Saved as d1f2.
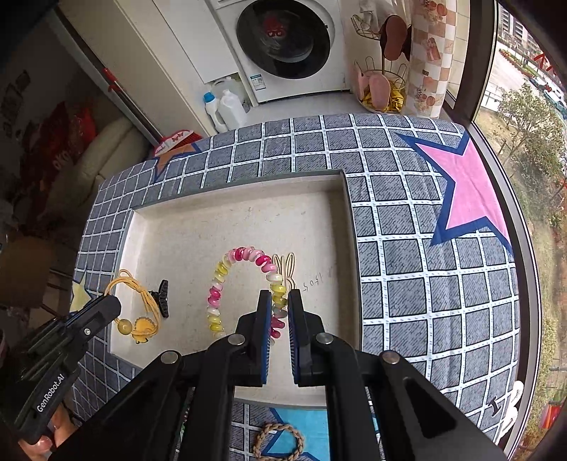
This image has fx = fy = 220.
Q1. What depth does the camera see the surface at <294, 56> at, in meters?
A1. It's roughly 0.769m from the lens.

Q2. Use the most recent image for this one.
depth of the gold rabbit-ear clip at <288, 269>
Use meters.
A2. Around 0.204m.

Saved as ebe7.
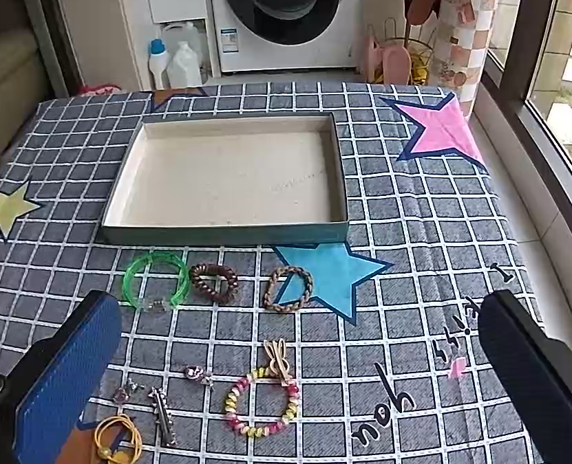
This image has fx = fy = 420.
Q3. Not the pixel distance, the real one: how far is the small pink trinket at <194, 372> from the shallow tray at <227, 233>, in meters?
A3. Just about 0.161m.

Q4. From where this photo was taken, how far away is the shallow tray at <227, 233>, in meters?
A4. Depth: 0.471m.

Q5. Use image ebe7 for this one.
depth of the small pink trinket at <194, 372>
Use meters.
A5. Approximately 0.386m.

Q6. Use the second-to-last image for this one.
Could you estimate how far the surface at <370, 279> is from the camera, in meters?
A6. Estimated at 0.186m.

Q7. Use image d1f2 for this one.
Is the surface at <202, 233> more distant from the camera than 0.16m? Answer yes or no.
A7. yes

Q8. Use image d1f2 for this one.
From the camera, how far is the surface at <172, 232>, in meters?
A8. About 0.265m.

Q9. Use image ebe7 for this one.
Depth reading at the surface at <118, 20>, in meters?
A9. Its depth is about 1.210m.

